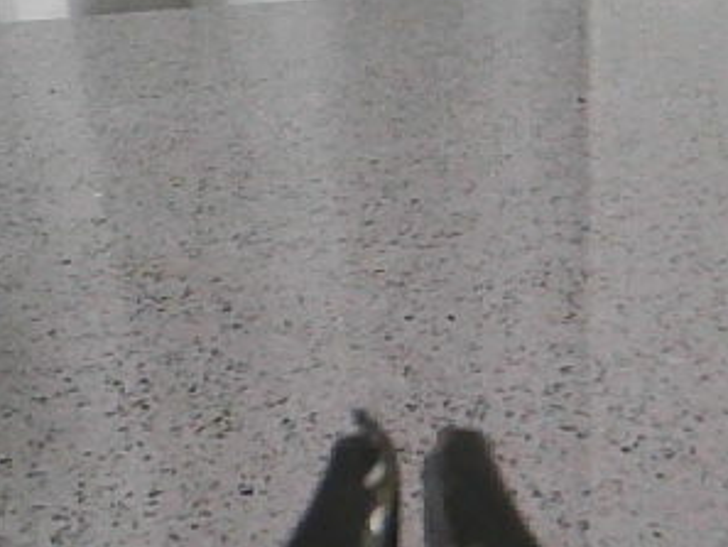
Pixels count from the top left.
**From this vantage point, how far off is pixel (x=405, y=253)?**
It's roughly 36.9 centimetres from the lens.

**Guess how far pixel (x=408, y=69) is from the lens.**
That's 52.8 centimetres.

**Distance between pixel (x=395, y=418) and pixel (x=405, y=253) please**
Estimated: 8.8 centimetres.

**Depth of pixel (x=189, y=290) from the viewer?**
About 35.7 centimetres.

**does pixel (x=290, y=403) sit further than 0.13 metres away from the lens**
Yep.

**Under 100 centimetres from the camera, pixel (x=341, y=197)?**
Yep.

